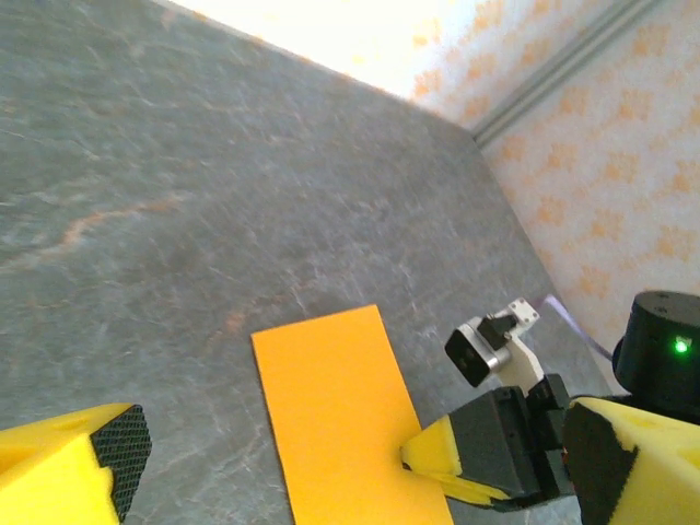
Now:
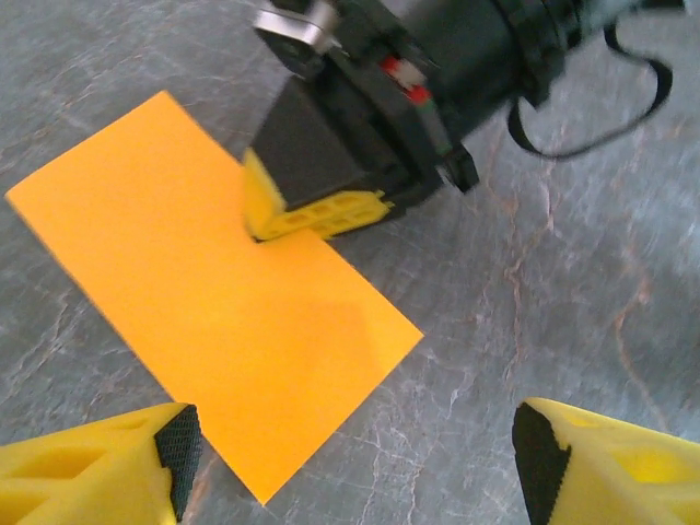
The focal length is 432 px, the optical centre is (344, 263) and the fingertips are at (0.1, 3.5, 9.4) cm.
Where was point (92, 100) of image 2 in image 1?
[312, 291]
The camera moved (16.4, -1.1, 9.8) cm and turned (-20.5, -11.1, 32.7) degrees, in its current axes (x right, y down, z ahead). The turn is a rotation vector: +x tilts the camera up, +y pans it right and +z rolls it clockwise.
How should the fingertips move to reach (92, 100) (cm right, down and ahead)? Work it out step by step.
Same point in image 1: (312, 291)
Lens distortion: small
With the camera's turn undone = (312, 291) rotated by (20.5, 11.1, -32.7) degrees = (369, 130)
Shift in x = 369 - 92 = 277 px
Pixels from centre = 369 - 344 = 25 px
Depth = (focal length * move right - pixels from centre * move ahead) / shift = (432 * 16.4 - 25 * 9.8) / 277 = (7084.8 - 245) / 277 = 6839.8 / 277 = 24.7 cm
Right of the camera ≈ -14.6 cm
Down from the camera ≈ -9.5 cm
From the fingertips = (right, down, depth) - fingertips = (-14.6, -9.5, 24.7) - (0.1, 3.5, 9.4) = (-14.7, -13.0, 15.3) cm
Is that point where the fingertips would close? no
